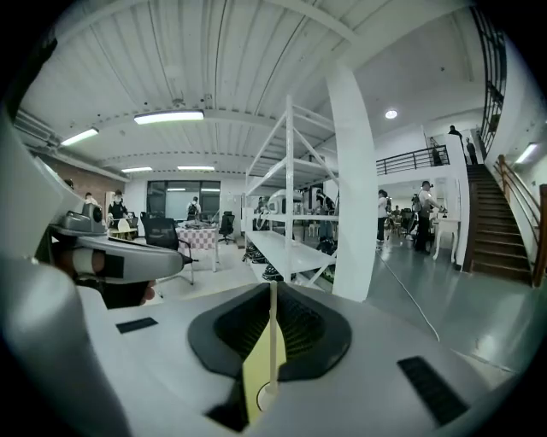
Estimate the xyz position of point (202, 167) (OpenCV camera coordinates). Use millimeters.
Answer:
(-2289, -1647, 3696)

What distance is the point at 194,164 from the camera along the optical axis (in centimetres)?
364.4

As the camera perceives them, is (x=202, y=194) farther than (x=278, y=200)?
Yes

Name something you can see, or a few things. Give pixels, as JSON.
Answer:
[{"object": "white spoon", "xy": [272, 341]}]

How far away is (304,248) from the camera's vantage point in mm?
1489

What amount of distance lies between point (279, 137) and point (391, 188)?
20.629ft

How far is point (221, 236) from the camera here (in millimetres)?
4548

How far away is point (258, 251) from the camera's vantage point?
7.235 feet

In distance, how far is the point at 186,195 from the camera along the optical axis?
4395mm

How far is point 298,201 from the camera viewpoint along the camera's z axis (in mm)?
1239

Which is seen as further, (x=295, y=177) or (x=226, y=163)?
(x=226, y=163)

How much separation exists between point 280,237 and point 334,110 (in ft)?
6.17

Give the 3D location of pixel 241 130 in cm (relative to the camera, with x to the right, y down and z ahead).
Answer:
(-70.8, -192.4, 243.5)

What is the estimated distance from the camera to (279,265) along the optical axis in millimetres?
1052

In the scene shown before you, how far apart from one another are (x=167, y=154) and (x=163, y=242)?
3.25 m

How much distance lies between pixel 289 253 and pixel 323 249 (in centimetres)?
84.6

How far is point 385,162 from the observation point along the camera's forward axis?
455.5 centimetres

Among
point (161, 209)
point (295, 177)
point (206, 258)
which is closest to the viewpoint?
point (295, 177)
